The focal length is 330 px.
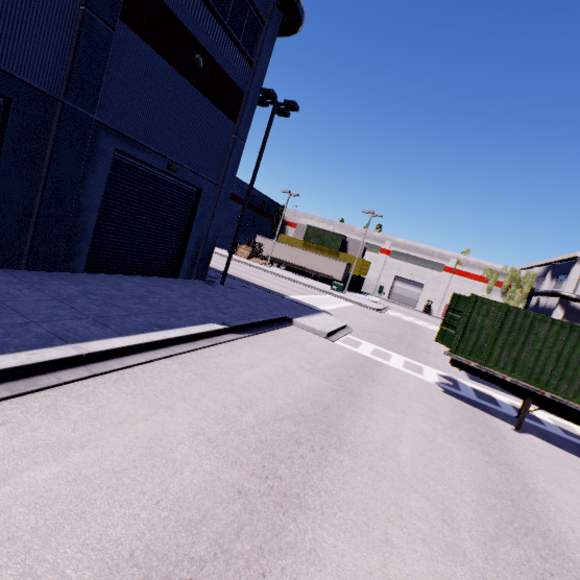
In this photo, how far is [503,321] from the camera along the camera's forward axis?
36.0 feet

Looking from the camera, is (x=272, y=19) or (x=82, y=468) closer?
(x=82, y=468)

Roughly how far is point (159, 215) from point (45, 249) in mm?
5059

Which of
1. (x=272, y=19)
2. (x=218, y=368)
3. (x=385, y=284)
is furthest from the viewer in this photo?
(x=385, y=284)

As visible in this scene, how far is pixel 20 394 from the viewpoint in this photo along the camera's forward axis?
4.64 meters

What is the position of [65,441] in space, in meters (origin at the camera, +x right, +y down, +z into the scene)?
(-2.86, 1.93, 4.14)

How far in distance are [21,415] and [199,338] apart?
5026 mm

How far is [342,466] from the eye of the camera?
566 centimetres

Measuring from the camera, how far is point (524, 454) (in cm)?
897

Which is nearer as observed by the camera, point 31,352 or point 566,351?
point 31,352

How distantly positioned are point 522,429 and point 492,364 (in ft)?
7.43

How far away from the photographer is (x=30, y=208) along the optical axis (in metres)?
9.20

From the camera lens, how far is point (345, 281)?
5038 cm

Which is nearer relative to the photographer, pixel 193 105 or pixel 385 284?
pixel 193 105

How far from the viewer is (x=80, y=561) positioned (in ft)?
9.50

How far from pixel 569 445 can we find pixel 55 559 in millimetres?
13745

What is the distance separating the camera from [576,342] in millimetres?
9940

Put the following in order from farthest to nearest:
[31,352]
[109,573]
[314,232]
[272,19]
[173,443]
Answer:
[314,232]
[272,19]
[31,352]
[173,443]
[109,573]

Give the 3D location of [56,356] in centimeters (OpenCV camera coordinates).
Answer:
(-393, 112, 547)

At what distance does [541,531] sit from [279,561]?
4.98 metres

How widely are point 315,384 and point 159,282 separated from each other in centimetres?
827

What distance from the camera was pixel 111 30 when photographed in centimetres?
939

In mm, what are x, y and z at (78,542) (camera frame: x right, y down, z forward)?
(-1963, 2346, 3038)
